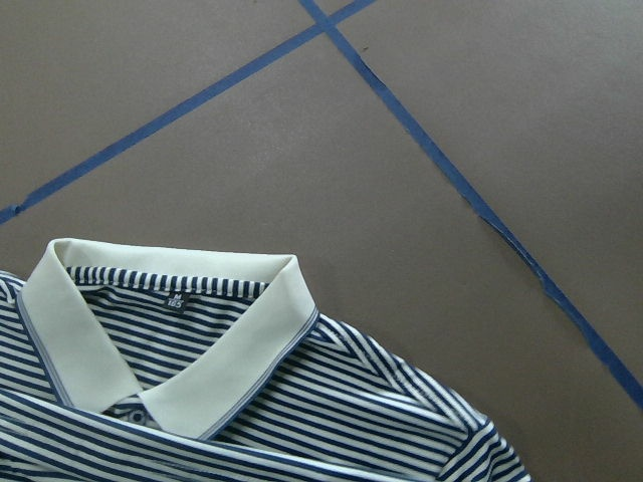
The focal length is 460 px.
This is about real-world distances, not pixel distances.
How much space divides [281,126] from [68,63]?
7.04 inches

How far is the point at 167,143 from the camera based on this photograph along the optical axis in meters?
0.340

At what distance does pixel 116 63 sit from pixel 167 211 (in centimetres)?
13.4

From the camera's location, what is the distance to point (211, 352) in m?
0.266

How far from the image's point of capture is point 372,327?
29.7 cm

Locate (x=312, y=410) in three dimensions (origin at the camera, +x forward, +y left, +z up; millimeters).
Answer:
(262, 6, -96)

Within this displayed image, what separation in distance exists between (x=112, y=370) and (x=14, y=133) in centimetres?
20.6

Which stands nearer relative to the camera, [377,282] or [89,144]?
[377,282]

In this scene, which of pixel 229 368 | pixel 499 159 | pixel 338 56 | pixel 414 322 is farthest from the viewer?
pixel 338 56

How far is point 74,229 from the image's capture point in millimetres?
321

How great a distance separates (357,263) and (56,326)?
187mm

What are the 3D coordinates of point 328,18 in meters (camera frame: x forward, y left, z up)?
(0.369, -0.004, 0.176)

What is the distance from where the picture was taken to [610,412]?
0.279m

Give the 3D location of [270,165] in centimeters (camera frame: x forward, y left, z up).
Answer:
(33.2, 3.7, 5.3)

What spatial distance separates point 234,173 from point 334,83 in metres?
0.102

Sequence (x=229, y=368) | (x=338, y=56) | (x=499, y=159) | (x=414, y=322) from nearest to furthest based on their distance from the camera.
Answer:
(x=229, y=368)
(x=414, y=322)
(x=499, y=159)
(x=338, y=56)

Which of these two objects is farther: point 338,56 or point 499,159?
point 338,56

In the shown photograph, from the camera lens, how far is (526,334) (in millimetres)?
294

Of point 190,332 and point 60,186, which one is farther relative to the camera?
point 60,186

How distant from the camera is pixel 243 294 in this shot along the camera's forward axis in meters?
0.287

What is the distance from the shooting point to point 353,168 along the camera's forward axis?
1.082 ft

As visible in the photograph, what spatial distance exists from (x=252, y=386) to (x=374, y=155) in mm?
177

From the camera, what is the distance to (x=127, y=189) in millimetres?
329
